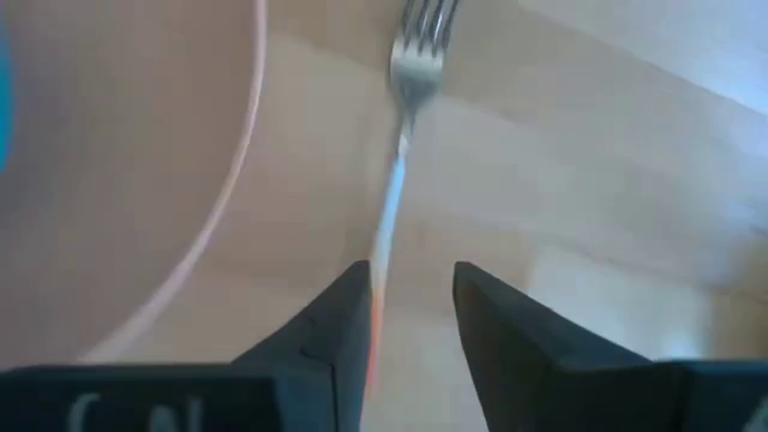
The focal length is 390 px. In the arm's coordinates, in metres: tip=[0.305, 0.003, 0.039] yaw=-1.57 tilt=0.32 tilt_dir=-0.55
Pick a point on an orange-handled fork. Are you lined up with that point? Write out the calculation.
Orange-handled fork: at (402, 156)
Spot straight below the gripper: (384, 247)
Offset right in the image ≈ 0.008 m
Offset up in the image ≈ 0.039 m
Image right, in the arm's axes = (cos(yaw), sin(yaw)) = (cos(-1.57), sin(-1.57)) = (0.001, -1.000)
Image up, in the arm's axes = (-sin(yaw), cos(yaw)) = (1.000, 0.001)
Move = offset right × image right + offset up × image up = 0.008 × (0.001, -1.000) + 0.039 × (1.000, 0.001) = (0.039, -0.008) m
Goal = tip + move = (0.305, 0.003) + (0.039, -0.008) = (0.344, -0.005) m
Distance to move = √(0.039² + (-0.008)²) = 0.040 m
Lined up (within 0.02 m)? 0.040 ≥ 0.02, so no
